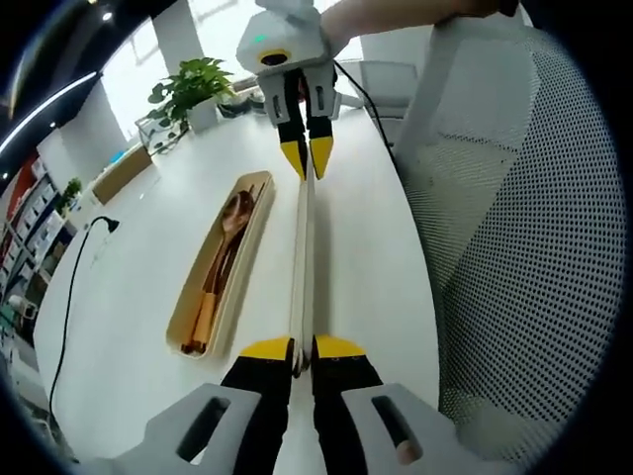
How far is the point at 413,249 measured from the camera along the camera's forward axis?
17.5cm

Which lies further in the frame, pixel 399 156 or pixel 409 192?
pixel 399 156

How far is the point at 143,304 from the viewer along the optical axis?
18.8 cm

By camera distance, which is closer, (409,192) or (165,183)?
(409,192)

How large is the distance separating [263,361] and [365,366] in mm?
43

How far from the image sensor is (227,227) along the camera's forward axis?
8.62 inches

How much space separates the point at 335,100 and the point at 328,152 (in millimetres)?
57

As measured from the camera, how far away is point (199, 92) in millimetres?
639

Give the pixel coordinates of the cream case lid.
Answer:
[304, 259]

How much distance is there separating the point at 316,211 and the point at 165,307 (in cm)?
20.1

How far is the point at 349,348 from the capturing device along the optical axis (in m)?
0.085

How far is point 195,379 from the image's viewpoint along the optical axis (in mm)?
127

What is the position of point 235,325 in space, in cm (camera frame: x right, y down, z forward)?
(-6.0, 7.1, 15.7)

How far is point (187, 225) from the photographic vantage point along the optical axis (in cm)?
27.0

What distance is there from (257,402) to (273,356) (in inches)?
1.31

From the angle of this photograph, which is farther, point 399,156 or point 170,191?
point 170,191

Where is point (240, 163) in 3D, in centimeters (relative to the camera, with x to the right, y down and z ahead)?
(-12.9, -14.6, 36.7)

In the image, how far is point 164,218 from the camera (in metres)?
0.302
